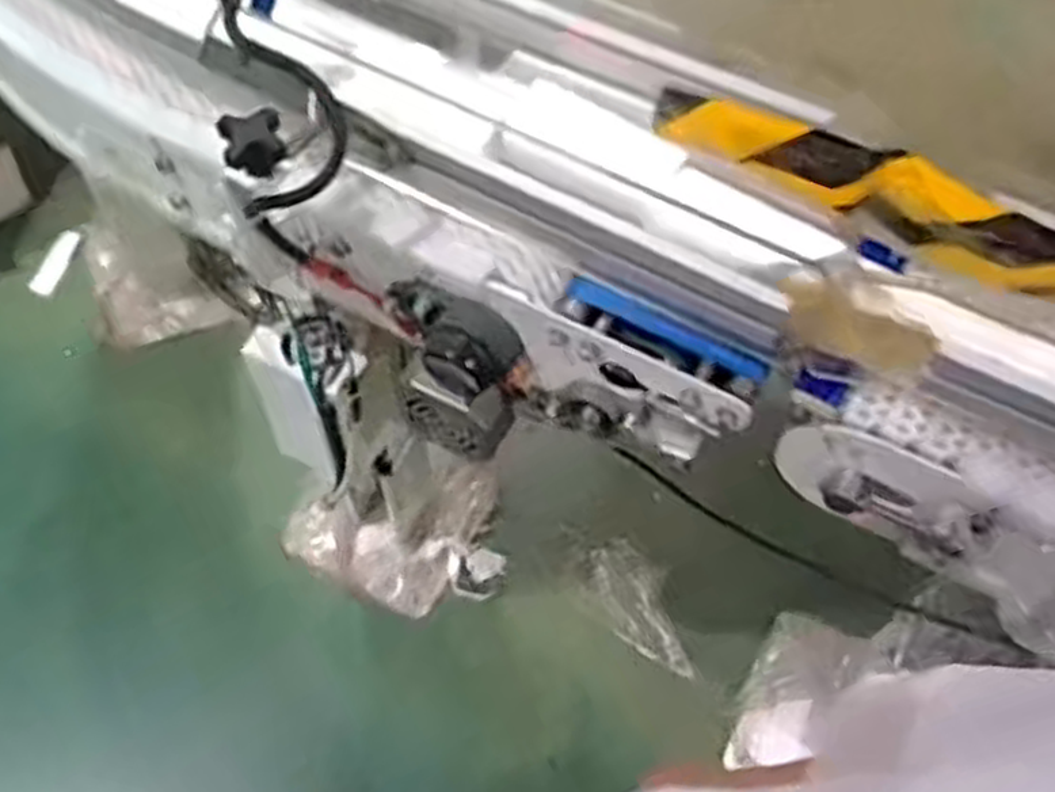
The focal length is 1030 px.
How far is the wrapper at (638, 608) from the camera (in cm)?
149.1
